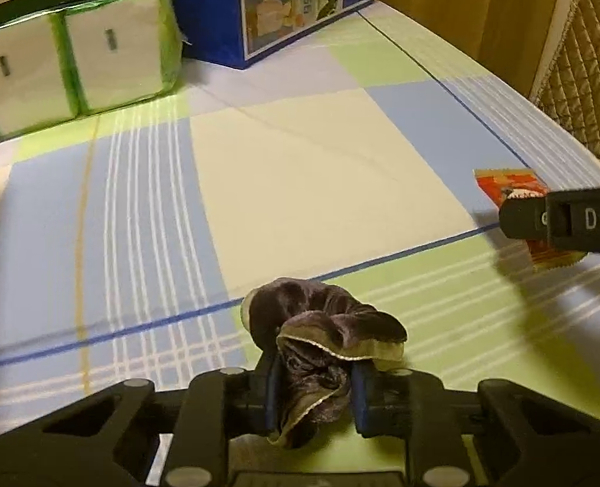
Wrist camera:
The range from the camera to pixel 393,26 is 47.9 centimeters.
Pixel 115,302 lies at roughly 21.0 centimeters from the camera.
Measured from the camera, pixel 30,197 is 26.4 centimeters away.
The depth of pixel 102,13 is 27.9 centimeters.
